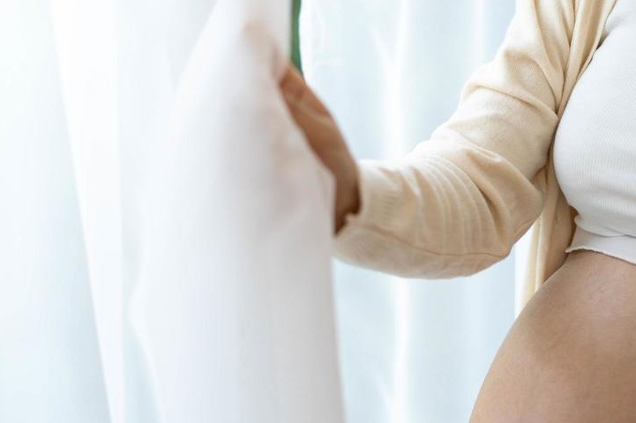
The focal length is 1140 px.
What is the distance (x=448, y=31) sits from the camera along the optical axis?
1653 millimetres

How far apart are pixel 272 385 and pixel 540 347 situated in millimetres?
387

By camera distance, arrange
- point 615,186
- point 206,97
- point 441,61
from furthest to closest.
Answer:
point 441,61 → point 615,186 → point 206,97

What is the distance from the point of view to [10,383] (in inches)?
42.1

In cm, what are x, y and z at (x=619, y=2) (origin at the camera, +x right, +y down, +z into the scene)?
(28, -19, 103)

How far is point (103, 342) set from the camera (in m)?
1.17

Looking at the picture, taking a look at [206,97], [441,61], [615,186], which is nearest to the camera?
[206,97]

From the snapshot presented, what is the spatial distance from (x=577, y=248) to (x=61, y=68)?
20.0 inches

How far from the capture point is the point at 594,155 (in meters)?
0.98

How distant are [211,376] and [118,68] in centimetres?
47

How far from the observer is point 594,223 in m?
1.02

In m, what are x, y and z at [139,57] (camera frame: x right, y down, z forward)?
(-0.16, -0.14, 1.06)

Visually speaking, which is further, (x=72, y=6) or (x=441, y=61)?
(x=441, y=61)

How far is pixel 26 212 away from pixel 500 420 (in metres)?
0.47

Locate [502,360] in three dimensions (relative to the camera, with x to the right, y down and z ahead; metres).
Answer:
(0.17, 0.14, 1.05)

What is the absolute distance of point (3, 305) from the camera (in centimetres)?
104

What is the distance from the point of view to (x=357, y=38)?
1694 millimetres

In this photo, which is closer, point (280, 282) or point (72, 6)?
point (280, 282)

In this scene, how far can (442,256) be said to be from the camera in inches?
37.3

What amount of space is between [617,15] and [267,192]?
504 mm

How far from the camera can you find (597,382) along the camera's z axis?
3.10ft

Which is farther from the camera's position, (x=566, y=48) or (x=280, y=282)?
(x=566, y=48)
